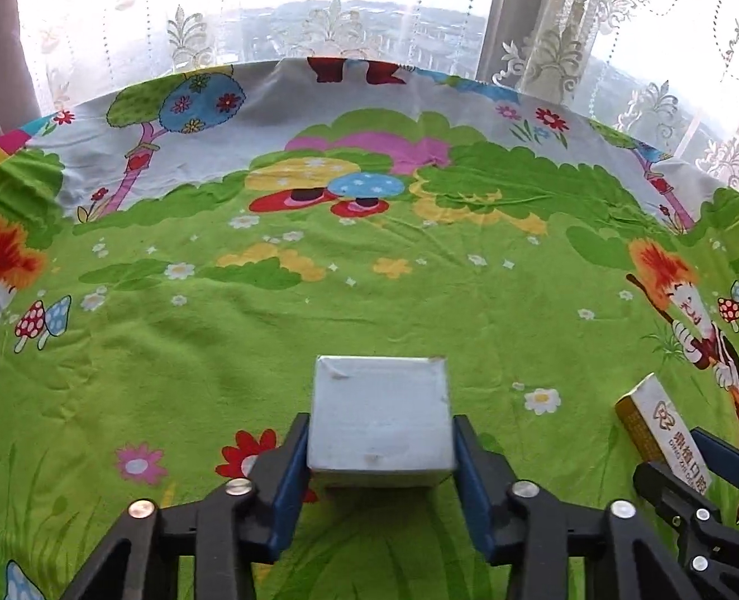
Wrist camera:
Input: How far does the camera sit from the green cartoon tablecloth @ [219, 326], in inches? A rough figure will do. Return JSON.
Output: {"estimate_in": 6}
Input: How far does the camera sit from the white cube box @ [381, 421], in inches? A rough figure will do. Return JSON.
Output: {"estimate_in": 4}
Input: How far does the camera sit from the point at [457, 565], in inches? A rough figure will do. Return JSON.
Output: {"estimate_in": 4}
Input: How far does the camera sit from the dental carton @ [660, 426], in inches? A rough figure will do. Return JSON.
Output: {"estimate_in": 5}
